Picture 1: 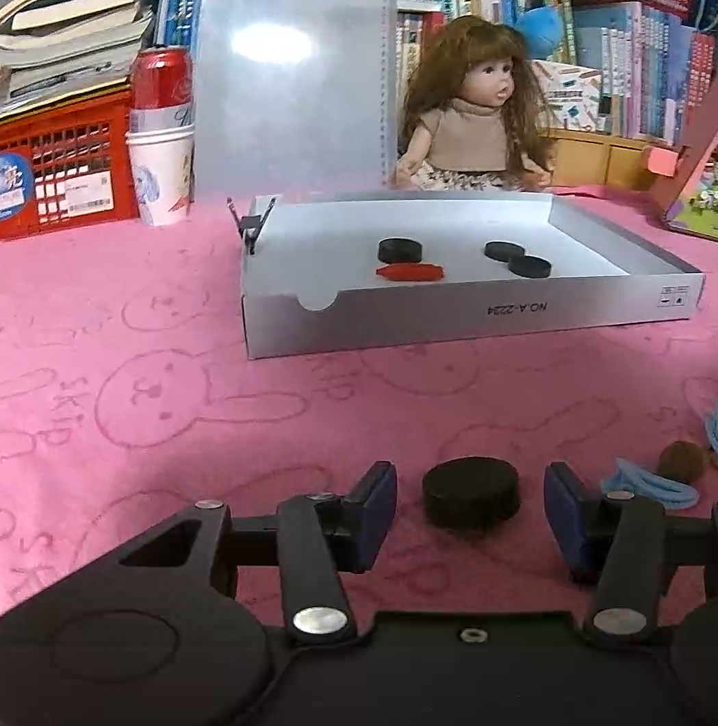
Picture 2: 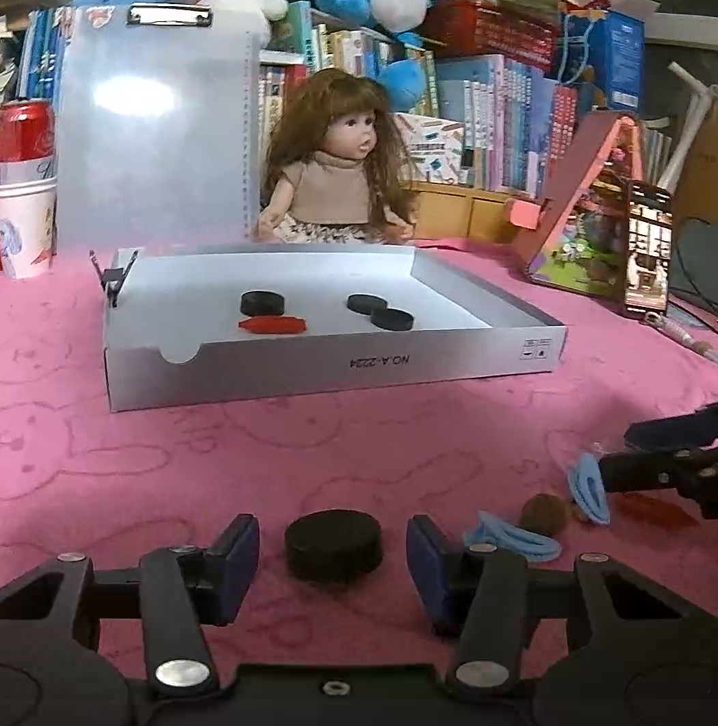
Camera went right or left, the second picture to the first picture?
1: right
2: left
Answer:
2
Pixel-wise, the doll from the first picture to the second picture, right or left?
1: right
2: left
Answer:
2
